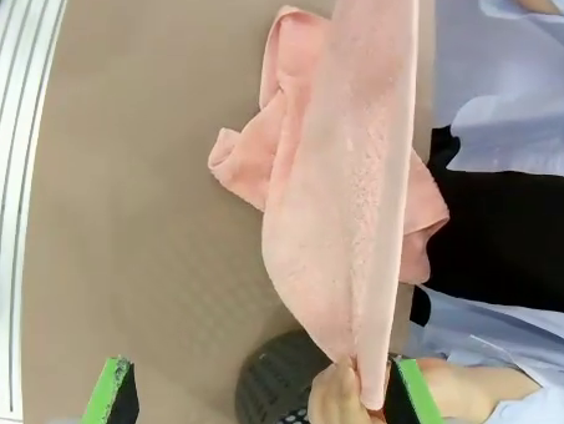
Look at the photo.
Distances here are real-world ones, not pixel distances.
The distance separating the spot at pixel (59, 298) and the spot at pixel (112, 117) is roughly 247 mm.
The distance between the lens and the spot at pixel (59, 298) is 527 mm.
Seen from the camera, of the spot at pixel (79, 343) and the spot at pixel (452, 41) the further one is the spot at pixel (452, 41).
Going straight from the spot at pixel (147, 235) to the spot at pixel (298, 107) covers 259 mm.
